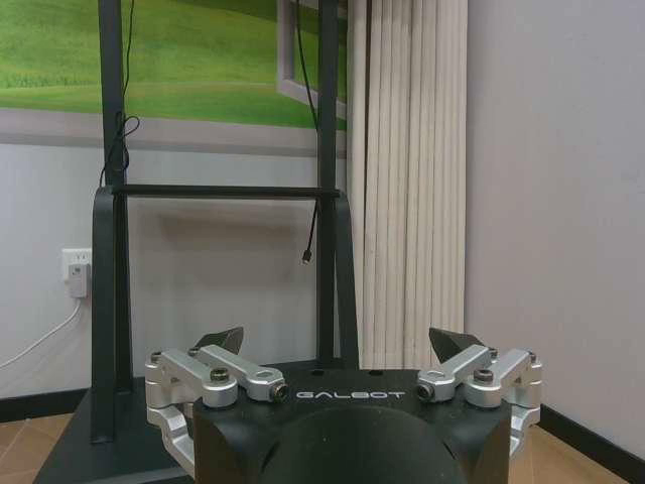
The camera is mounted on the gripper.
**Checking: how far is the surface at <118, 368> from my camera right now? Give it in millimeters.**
926

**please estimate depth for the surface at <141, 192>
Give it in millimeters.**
764

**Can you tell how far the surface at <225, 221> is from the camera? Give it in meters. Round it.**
1.09

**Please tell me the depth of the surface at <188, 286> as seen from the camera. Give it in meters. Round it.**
1.08

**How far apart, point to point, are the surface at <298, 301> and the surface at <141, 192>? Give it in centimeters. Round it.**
58

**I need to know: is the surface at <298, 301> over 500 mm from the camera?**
yes

